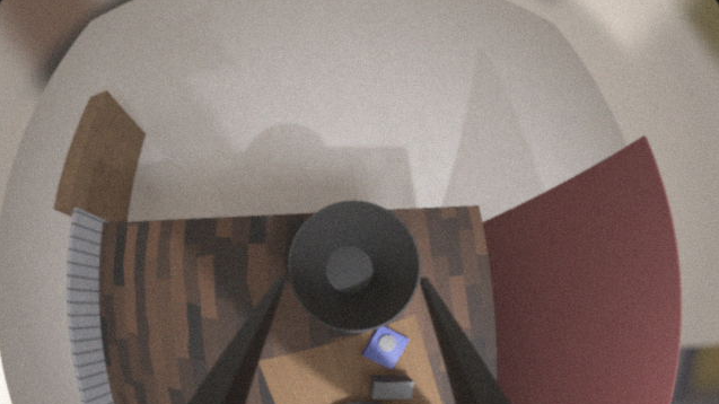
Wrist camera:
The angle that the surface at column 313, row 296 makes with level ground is 63 deg.
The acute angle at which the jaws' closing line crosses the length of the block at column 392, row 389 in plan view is 5 deg.
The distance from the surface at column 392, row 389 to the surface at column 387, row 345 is 0.101 meters.
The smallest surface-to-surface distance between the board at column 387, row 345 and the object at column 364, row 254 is 0.071 meters.
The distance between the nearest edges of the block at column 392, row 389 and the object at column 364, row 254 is 0.153 meters.
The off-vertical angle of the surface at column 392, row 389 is 90 deg.
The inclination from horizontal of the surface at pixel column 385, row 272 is 62 deg.
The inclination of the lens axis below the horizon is 70 deg.
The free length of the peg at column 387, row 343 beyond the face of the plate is 0.006 meters.
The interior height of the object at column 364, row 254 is 0.120 meters.
